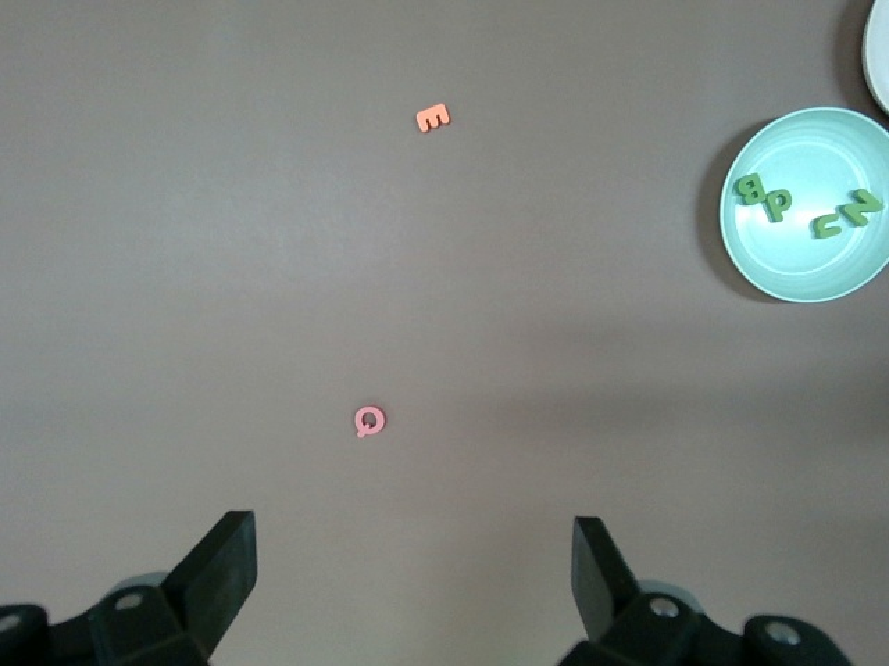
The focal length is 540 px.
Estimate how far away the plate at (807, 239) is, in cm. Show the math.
True span ≈ 19.6 cm
Opposite edges: (804, 110), (804, 301)
Apparent span = 301 - 110 = 191 px
Distance = focal length * true span / apparent span = 540 * 19.6 / 191 = 55.4 cm
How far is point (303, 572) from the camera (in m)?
0.632
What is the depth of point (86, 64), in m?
0.556
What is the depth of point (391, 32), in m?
0.552
